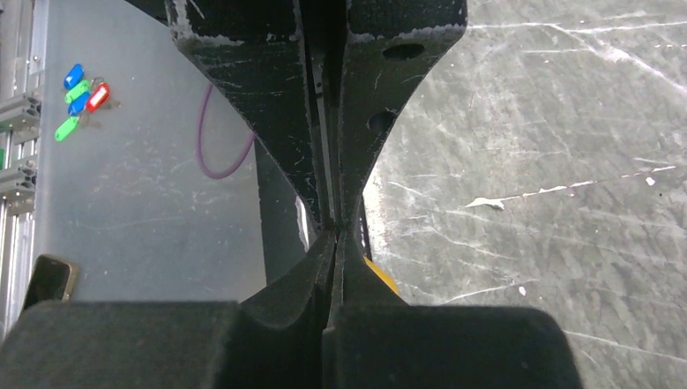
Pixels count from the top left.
### How much farther off is pixel (253, 243) than pixel (586, 371)? A rough figure will do.
About 125 millimeters

### How much farther off is pixel (24, 225) than pixel (327, 54)? A rough figure will do.
About 498 millimeters

### How much farther off is pixel (113, 75) than pixel (631, 284)? A rough figure will do.
About 263 millimeters

